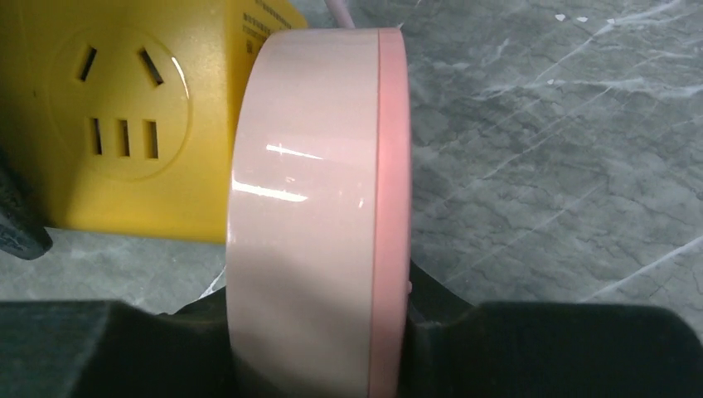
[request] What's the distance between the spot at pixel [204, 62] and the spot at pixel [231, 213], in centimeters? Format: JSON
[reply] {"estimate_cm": 3.0}
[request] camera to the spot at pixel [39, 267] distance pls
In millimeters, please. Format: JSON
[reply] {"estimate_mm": 222}
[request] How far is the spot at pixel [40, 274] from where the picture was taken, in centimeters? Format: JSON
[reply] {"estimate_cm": 22.2}
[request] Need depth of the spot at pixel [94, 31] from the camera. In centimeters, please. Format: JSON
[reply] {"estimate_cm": 6.9}
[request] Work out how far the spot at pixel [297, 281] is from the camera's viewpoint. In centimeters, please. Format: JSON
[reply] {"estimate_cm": 6.1}
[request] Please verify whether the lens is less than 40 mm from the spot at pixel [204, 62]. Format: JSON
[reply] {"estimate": false}
